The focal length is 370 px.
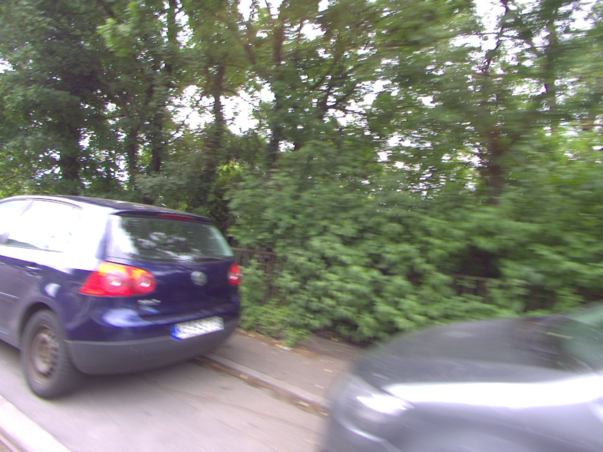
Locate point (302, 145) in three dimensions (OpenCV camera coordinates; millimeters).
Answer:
(2, -1104, 5347)

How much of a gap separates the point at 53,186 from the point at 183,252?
5.25 meters

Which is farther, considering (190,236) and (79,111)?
(79,111)

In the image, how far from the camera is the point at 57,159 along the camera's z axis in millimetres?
7930

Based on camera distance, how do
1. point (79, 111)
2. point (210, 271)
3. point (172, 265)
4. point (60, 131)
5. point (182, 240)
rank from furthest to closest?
point (60, 131) → point (79, 111) → point (182, 240) → point (210, 271) → point (172, 265)

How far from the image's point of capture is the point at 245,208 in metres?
5.16

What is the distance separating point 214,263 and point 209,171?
390 cm

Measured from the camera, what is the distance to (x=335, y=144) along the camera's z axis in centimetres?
545

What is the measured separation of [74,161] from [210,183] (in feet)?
11.0

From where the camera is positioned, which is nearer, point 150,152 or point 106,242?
point 106,242

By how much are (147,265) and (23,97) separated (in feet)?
19.0

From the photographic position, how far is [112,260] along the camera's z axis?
2684 millimetres

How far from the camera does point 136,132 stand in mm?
7431

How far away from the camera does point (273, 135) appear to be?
5.54 meters

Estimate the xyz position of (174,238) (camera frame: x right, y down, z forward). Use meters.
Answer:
(-1.24, 0.11, 3.62)

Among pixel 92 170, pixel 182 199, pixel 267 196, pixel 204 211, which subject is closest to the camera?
pixel 267 196

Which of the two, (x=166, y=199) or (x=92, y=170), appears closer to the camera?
(x=166, y=199)

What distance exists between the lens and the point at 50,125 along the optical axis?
8.19m

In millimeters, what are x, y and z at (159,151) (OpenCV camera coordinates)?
(-2808, -1391, 7398)

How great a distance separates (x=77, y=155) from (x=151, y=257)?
19.1 feet

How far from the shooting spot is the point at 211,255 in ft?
11.9

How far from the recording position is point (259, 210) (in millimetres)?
5662

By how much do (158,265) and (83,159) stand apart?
6056 millimetres
